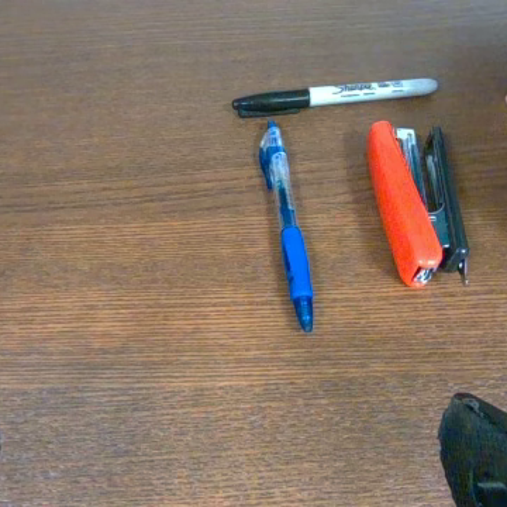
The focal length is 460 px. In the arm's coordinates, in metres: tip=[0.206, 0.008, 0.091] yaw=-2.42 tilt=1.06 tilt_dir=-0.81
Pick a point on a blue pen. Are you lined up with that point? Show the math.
Blue pen: at (273, 159)
Where the gripper would land if it went straight down: (237, 489)
Offset right in the image ≈ 0.024 m
Offset up in the image ≈ 0.174 m
Image right, in the arm's axes = (cos(yaw), sin(yaw)) = (cos(-2.42), sin(-2.42)) = (-0.751, -0.661)
Image up, in the arm's axes = (-sin(yaw), cos(yaw)) = (0.661, -0.751)
Move = offset right × image right + offset up × image up = 0.024 × (-0.751, -0.661) + 0.174 × (0.661, -0.751) = (0.097, -0.147) m
Target = tip + move = (0.206, 0.008) + (0.097, -0.147) = (0.303, -0.139) m
Distance to move = √(0.097² + (-0.147)²) = 0.176 m
Lined up (within 0.02 m)? 0.176 ≥ 0.02, so no
